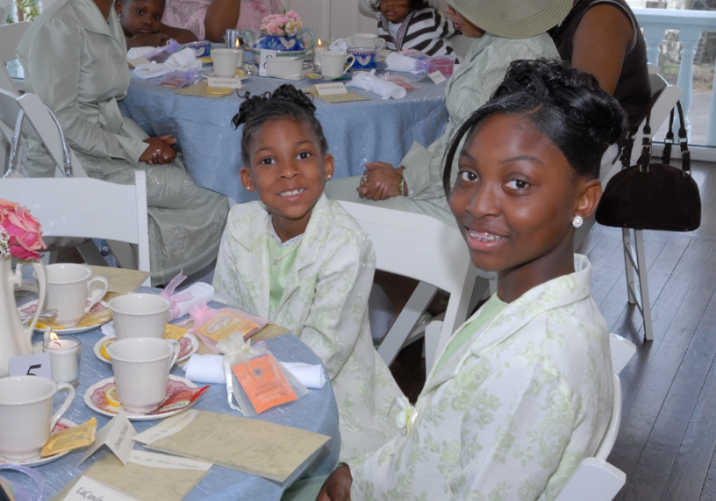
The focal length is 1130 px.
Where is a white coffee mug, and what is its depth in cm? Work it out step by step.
Position in the image: (142, 371)
Opposite edges: (134, 413), (149, 337)
Apparent size = sqrt((149 - 134)^2 + (413 - 337)^2) = 77 px
True size ≈ 9.2 cm
Depth = focal length * true size / apparent size = 1130 * 9.2 / 77 = 135.0 cm
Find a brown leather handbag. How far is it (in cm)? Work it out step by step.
Position in the image: (653, 189)
Opposite edges: (625, 227), (685, 129)
Apparent size = sqrt((685 - 625)^2 + (227 - 129)^2) = 115 px
True size ≈ 27.3 cm
Depth = focal length * true size / apparent size = 1130 * 27.3 / 115 = 268.3 cm
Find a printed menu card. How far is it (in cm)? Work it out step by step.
Position in the image: (234, 443)
Opposite edges: (136, 436), (319, 448)
Apparent size = sqrt((319 - 136)^2 + (448 - 436)^2) = 183 px
True size ≈ 21.5 cm
Depth = focal length * true size / apparent size = 1130 * 21.5 / 183 = 132.8 cm
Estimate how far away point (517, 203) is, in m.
1.36
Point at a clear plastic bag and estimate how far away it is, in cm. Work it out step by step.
Position in the image: (256, 377)
Opposite edges: (217, 342), (287, 402)
Apparent size = sqrt((287 - 217)^2 + (402 - 342)^2) = 92 px
True size ≈ 11.6 cm
Depth = focal length * true size / apparent size = 1130 * 11.6 / 92 = 142.5 cm
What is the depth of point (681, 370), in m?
2.87
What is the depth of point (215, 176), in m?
2.90
